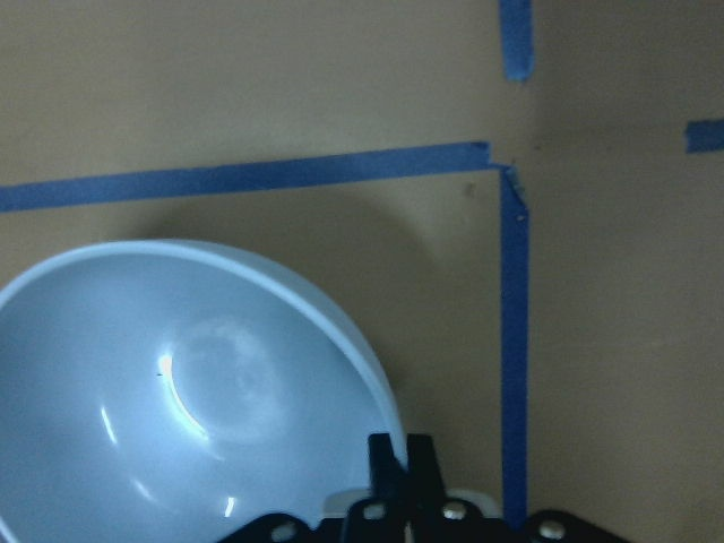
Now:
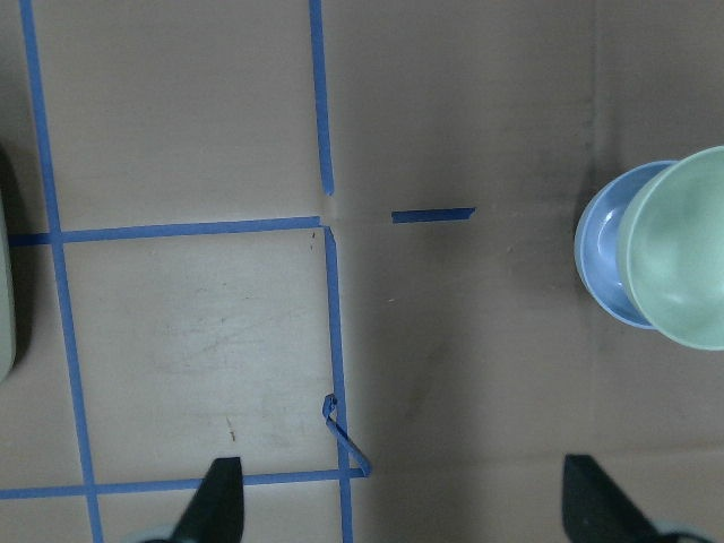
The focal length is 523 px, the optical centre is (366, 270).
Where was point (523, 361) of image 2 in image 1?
out of view
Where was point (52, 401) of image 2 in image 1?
out of view
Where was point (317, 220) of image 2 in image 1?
[484, 150]
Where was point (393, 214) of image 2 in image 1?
[685, 128]
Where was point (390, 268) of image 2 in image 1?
[662, 268]
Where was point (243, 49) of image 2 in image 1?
out of view
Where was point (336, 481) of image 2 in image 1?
out of view
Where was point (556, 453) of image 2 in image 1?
out of view
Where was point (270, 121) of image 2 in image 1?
out of view
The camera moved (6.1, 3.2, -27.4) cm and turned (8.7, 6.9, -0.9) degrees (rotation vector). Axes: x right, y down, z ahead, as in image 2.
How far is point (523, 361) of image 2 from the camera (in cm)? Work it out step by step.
In image 1: out of view, so can't triangulate
Depth ≈ 48.5 cm
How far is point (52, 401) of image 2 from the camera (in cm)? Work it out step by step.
In image 1: out of view, so can't triangulate
Depth ≈ 47.9 cm
